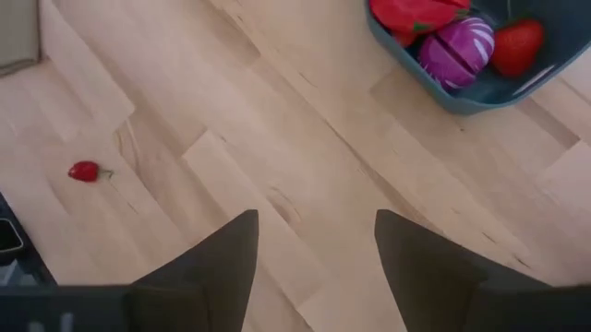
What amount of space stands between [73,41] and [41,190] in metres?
0.181

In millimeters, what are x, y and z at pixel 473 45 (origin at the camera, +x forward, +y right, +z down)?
(218, 132, -90)

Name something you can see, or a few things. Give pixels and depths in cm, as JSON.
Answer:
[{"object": "strawberry", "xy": [517, 46], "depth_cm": 22.5}]

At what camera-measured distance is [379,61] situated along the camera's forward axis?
10.98 inches

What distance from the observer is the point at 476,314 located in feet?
0.189

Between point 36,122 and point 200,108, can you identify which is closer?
point 200,108

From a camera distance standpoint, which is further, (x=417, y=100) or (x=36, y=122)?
(x=36, y=122)

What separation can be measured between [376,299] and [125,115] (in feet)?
1.043

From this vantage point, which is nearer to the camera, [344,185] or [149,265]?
[344,185]

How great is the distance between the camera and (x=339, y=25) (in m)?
0.290

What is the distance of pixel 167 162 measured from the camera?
31.3cm

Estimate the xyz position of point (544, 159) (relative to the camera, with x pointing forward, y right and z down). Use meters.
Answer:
(0.244, 0.207, -0.008)

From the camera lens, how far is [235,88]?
30.5 centimetres

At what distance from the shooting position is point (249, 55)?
12.04 inches

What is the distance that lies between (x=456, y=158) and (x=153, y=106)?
0.305 m

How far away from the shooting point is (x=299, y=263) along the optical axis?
27.6 cm

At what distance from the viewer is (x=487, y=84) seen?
0.254 metres

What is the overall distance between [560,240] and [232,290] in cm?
28.3
